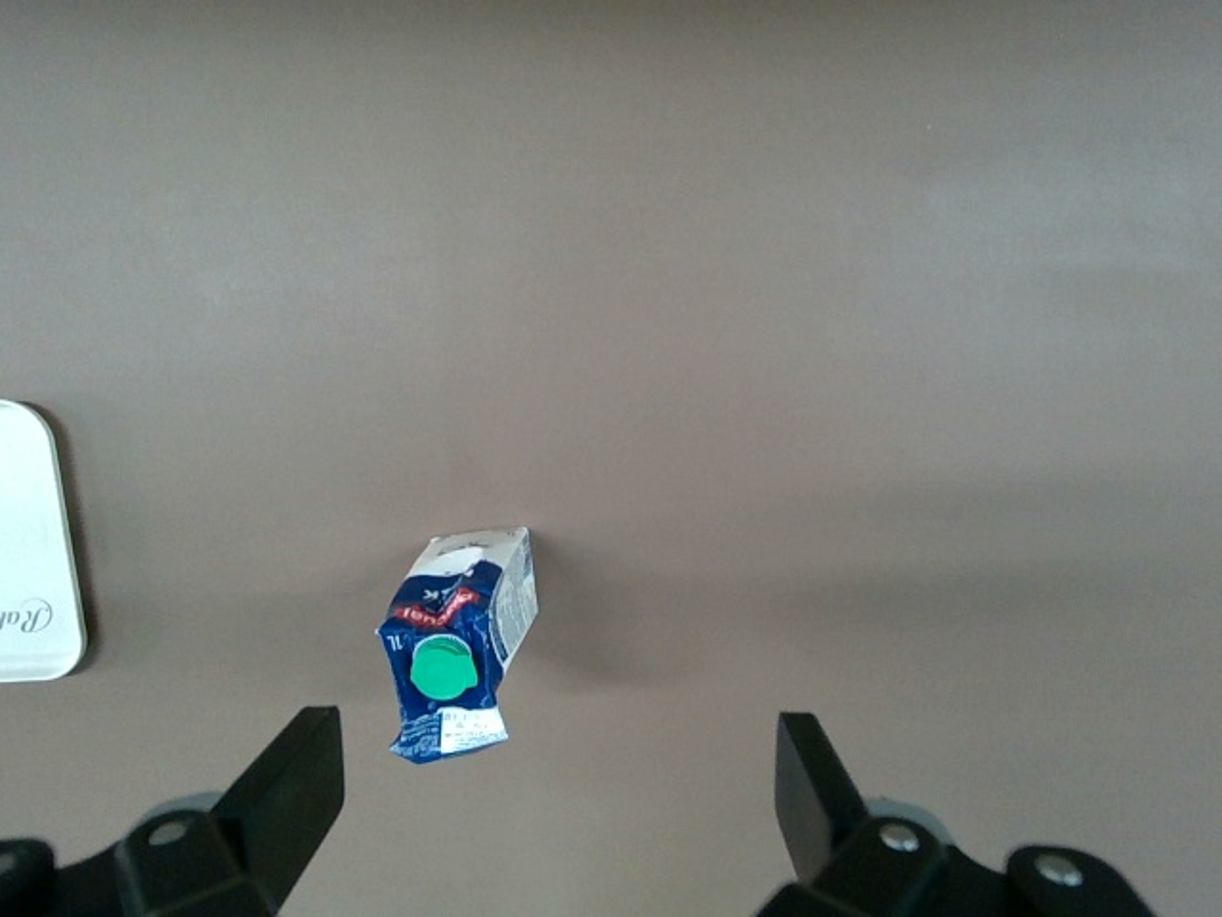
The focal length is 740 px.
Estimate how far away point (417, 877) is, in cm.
61.7
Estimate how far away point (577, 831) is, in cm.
61.1
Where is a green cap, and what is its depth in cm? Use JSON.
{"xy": [443, 667], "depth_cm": 38.1}
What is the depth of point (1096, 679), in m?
0.592
